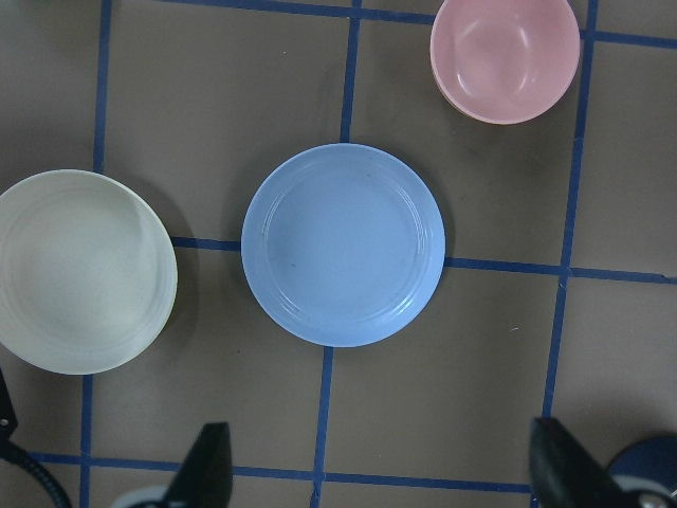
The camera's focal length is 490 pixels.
Compared with the jaws, is the pink plate at (504, 55) on the left or the right? Right.
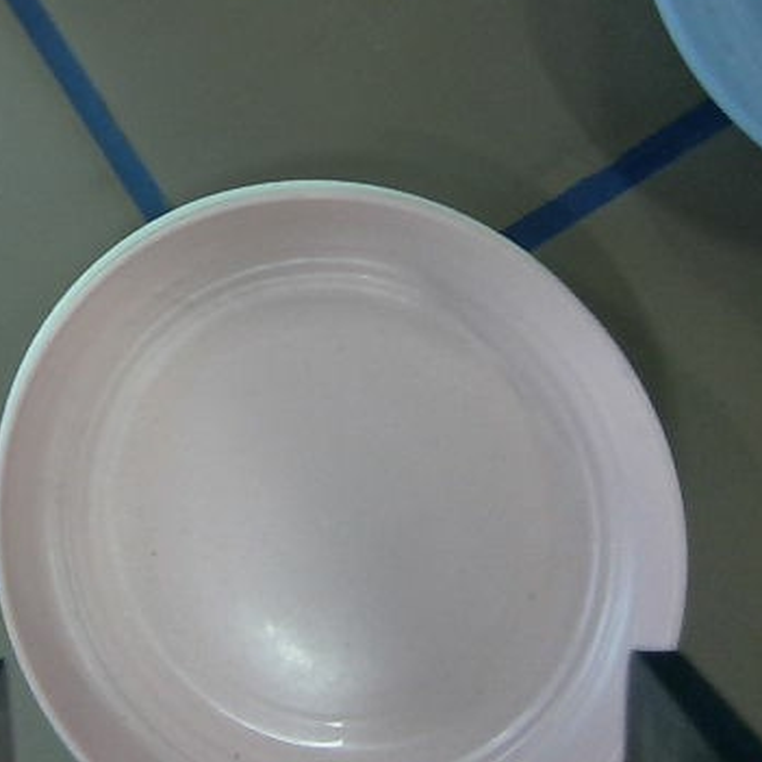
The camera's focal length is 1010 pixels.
Compared with the jaws, is the plate at (341, 535) on the left or the right? Right.
